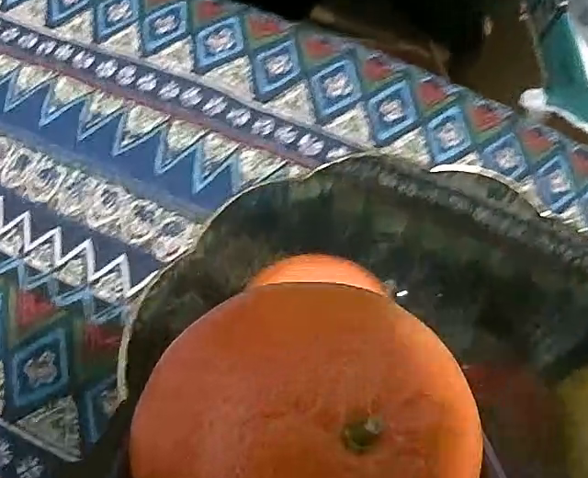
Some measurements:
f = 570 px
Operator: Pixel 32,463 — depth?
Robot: 19.6 cm or so.
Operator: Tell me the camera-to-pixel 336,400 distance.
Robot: About 8.1 cm.
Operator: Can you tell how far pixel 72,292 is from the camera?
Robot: It's 24.1 cm away.
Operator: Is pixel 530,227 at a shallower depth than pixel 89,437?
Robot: No.
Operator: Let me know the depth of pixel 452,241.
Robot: Its depth is about 25.8 cm.
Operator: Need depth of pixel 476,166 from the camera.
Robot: The depth is 31.0 cm.
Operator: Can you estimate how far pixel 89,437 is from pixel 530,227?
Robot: Approximately 21.9 cm.
